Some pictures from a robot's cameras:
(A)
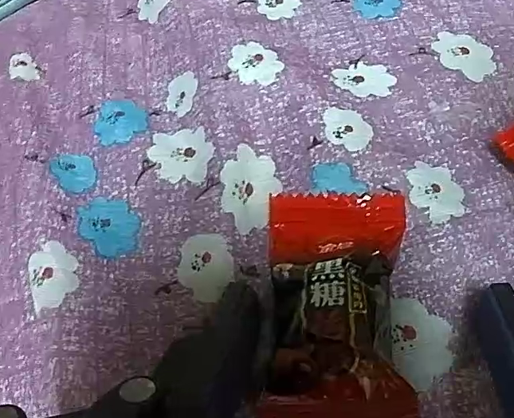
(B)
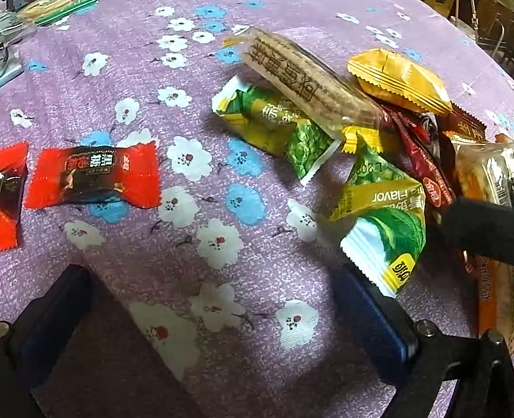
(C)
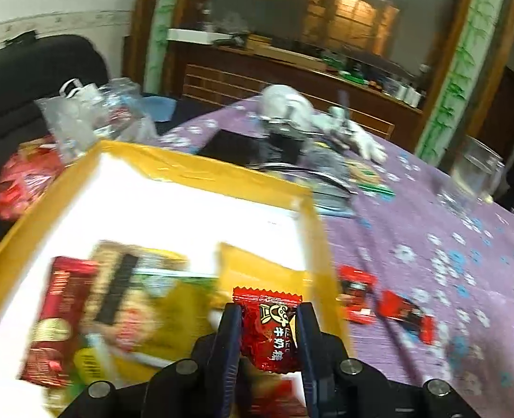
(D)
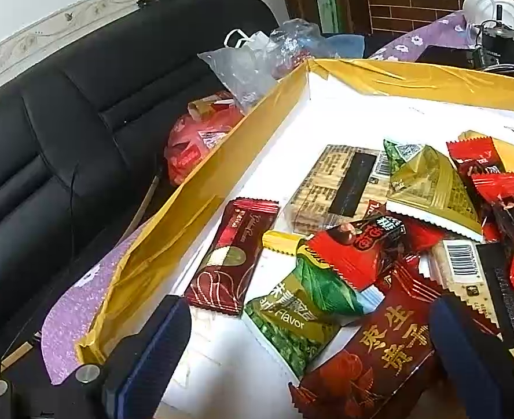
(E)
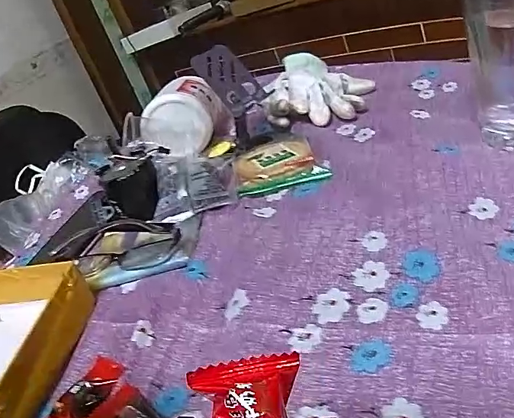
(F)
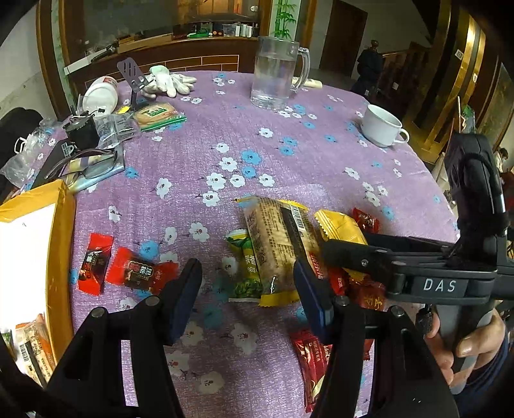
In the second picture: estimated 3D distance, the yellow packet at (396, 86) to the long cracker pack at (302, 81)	5.6 cm
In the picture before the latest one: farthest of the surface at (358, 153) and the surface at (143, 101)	the surface at (143, 101)
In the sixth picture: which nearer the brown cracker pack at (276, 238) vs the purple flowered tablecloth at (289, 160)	the brown cracker pack
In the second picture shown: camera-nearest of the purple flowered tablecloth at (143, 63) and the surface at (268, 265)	the surface at (268, 265)
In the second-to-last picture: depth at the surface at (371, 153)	41.9 cm
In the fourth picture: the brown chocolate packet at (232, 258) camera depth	18.8 cm
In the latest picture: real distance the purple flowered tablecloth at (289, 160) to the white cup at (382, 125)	22.6 cm
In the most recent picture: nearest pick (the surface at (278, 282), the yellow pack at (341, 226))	the surface at (278, 282)
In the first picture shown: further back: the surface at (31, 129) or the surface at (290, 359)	the surface at (31, 129)
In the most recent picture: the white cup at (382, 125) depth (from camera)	28.9 cm
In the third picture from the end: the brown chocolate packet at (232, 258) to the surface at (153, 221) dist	4.6 cm
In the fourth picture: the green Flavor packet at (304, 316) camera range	14.7 cm
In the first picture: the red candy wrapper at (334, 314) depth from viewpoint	11.1 cm
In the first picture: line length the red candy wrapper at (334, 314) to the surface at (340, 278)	0.9 cm
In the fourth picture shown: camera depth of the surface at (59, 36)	97.0 cm
